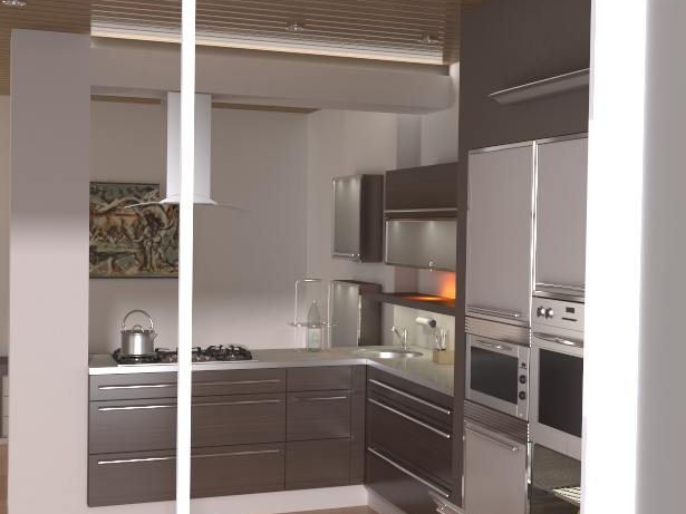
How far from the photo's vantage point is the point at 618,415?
2.52 meters

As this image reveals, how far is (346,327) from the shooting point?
274 inches

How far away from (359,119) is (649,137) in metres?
4.78

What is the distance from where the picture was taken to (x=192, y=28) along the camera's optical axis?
2.14m

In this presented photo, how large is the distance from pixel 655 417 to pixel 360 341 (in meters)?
4.25

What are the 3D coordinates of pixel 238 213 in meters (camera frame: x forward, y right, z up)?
(8.68, -0.91, 0.38)

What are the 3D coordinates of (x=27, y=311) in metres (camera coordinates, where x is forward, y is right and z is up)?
(5.32, -1.68, -0.29)

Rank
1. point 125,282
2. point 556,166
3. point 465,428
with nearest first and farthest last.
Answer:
point 556,166 → point 465,428 → point 125,282

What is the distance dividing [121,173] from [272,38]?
3.35 m

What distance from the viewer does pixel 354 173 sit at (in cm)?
730

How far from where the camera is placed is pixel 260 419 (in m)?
5.68

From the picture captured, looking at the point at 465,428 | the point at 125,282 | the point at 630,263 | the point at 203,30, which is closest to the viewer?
the point at 630,263

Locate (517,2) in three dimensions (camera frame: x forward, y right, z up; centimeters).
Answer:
(411, 73, 106)

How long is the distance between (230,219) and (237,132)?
2.50 feet

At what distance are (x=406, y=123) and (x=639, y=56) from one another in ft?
13.4

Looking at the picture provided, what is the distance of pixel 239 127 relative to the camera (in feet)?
28.4

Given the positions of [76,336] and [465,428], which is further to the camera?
[76,336]

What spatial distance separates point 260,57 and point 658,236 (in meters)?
3.62

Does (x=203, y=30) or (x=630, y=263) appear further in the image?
(x=203, y=30)

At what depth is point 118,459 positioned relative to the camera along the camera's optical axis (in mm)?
5399

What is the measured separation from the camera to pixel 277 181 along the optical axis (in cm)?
879

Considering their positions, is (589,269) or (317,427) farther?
(317,427)

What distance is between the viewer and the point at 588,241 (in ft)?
8.32
